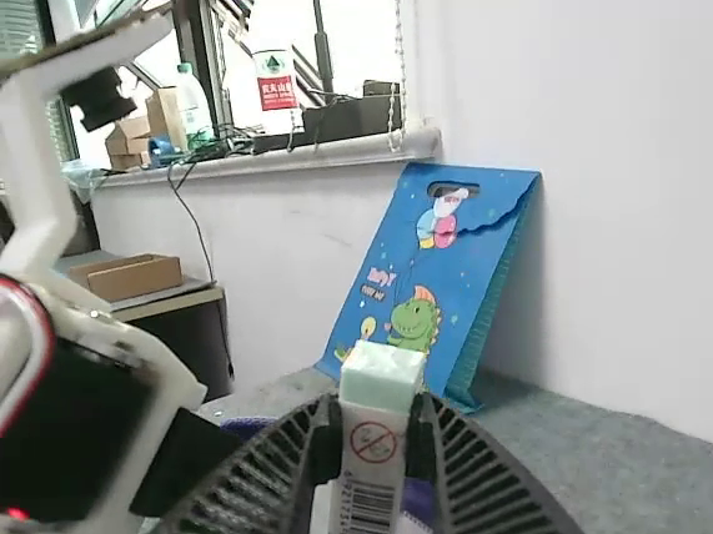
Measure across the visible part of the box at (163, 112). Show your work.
Actual size ≈ 11.7 cm
Endpoints: (160, 88), (168, 139)
Apparent size = √((168 − 160)² + (139 − 88)²) = 52 px
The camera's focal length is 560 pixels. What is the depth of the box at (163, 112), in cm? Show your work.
Distance from the camera = focal length × actual size / apparent size = 560 × 11.7 / 52 = 126.0 cm
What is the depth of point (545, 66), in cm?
49.8
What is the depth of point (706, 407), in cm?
45.3
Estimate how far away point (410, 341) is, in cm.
55.4
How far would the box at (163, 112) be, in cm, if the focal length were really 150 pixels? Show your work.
Distance from the camera = focal length × actual size / apparent size = 150 × 11.7 / 52 = 33.8 cm
